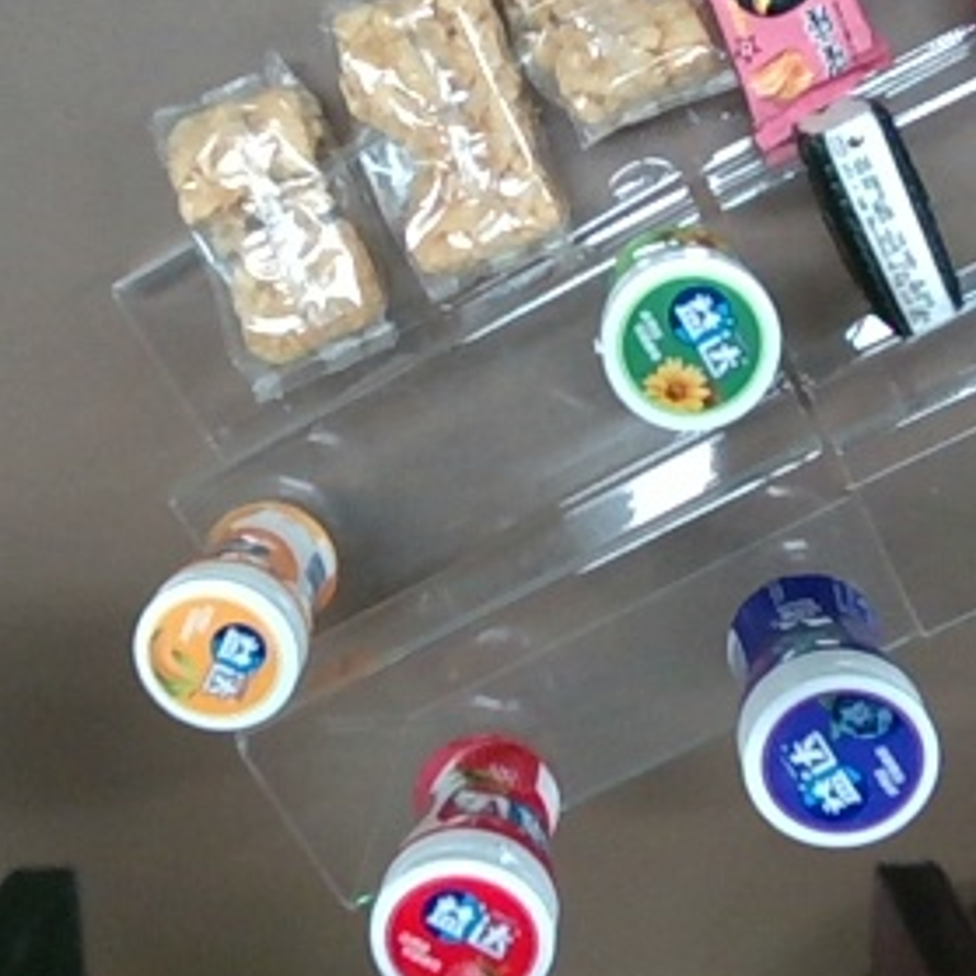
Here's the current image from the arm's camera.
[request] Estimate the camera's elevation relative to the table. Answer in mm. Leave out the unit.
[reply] 575
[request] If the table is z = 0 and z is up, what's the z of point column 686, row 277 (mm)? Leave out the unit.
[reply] 170
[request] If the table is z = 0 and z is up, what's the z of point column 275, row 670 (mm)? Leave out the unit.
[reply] 168
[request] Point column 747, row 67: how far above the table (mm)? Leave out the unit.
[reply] 65
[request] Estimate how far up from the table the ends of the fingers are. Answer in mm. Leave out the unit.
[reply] 438
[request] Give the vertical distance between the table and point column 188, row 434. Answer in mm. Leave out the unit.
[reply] 0
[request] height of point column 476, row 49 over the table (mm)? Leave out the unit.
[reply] 49
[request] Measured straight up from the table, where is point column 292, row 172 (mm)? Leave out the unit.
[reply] 46
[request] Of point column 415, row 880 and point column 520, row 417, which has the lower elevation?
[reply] point column 520, row 417
